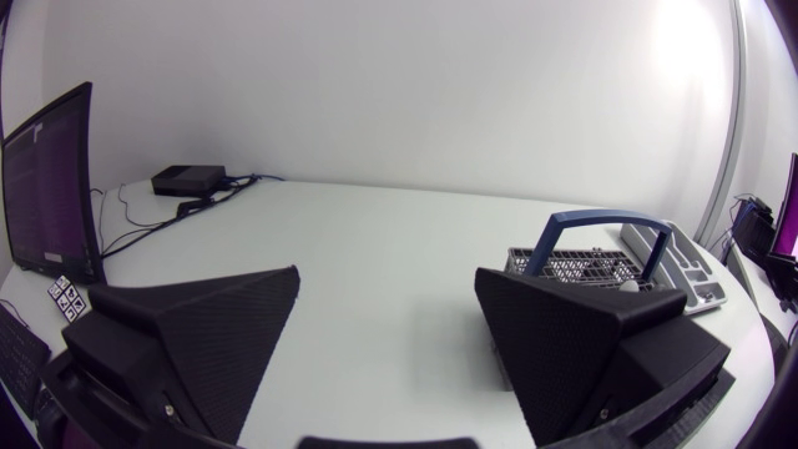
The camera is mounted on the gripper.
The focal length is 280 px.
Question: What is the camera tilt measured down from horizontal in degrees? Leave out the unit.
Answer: 31

